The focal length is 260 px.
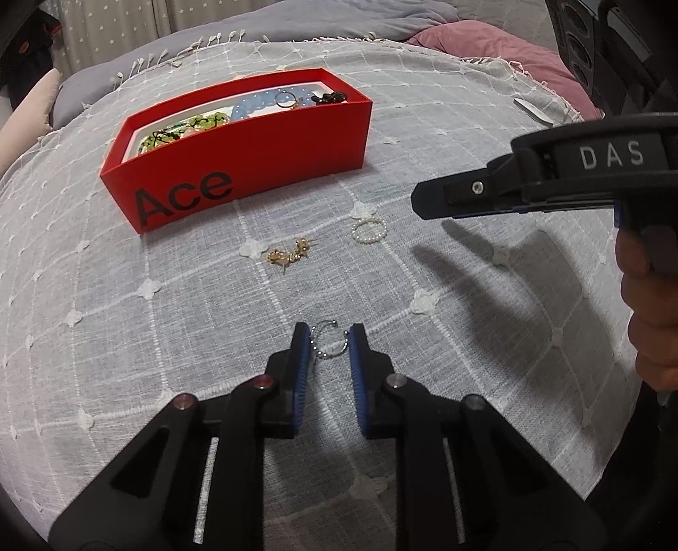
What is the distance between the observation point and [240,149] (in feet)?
0.45

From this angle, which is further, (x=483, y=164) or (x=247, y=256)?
(x=483, y=164)

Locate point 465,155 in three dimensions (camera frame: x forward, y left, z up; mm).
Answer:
(209, -132, 107)

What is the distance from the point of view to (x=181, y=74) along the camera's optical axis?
37.9 centimetres

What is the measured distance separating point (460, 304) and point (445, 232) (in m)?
0.05

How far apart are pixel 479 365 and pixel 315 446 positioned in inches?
3.48

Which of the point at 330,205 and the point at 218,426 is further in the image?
the point at 330,205

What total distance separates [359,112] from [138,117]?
18.0 centimetres

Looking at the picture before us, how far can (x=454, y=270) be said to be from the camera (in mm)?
141

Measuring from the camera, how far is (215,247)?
5.80 inches

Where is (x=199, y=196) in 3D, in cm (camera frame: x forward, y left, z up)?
(15.2, 8.4, 4.6)

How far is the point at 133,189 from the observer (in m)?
0.12

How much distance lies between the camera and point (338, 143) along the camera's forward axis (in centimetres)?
16.3

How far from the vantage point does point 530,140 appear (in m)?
0.05

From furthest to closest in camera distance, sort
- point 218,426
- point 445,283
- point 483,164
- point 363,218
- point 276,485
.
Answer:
1. point 483,164
2. point 363,218
3. point 445,283
4. point 276,485
5. point 218,426

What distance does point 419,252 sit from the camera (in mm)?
147

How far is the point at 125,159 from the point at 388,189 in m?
0.19

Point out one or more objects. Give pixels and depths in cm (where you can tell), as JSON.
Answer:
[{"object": "silver ring", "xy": [327, 342]}, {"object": "grey cloth", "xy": [466, 106], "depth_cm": 28.8}, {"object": "red box", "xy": [254, 157], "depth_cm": 14.7}, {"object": "blue bracelet", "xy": [259, 106]}, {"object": "pearl ring", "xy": [369, 230]}, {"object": "small ring", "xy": [285, 98]}]
